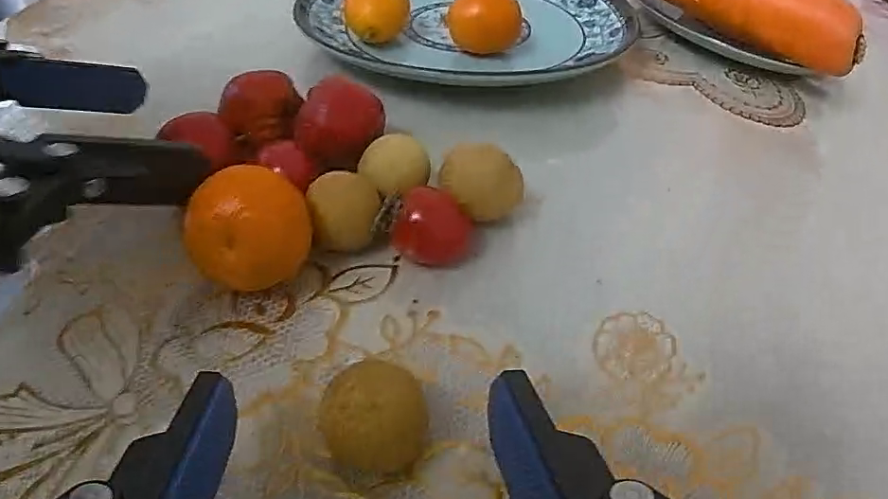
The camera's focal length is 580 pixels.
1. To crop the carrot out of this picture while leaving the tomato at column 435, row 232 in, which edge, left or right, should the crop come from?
right
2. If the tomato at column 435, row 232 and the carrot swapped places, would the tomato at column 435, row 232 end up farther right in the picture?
yes
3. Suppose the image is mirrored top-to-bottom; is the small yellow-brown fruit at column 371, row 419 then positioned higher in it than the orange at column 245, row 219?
yes
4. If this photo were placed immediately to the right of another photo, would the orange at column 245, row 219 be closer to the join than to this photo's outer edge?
yes
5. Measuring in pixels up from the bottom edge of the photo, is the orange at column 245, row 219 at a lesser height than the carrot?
yes
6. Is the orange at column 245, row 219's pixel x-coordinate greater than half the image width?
no
